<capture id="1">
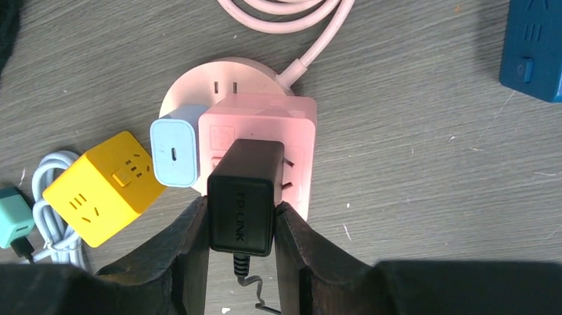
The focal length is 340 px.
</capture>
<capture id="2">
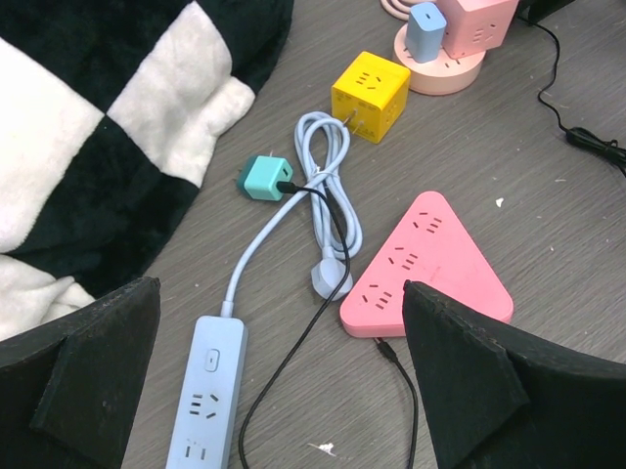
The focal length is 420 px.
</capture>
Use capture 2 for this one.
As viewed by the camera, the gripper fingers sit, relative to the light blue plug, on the left.
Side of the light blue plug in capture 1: left.
